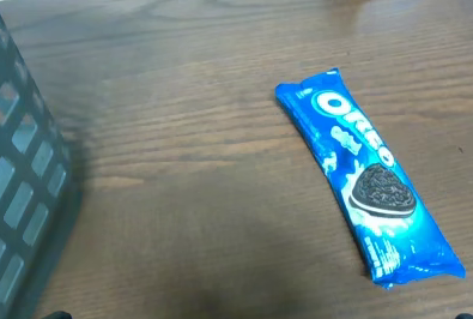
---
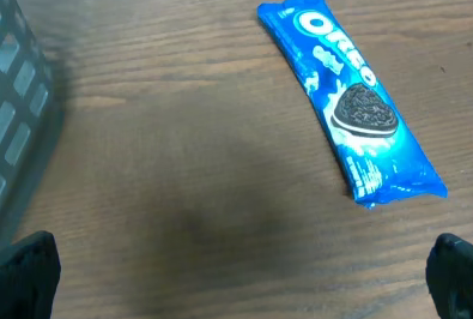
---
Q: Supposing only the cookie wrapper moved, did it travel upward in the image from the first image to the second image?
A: Yes.
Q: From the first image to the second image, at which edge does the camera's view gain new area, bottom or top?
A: Bottom.
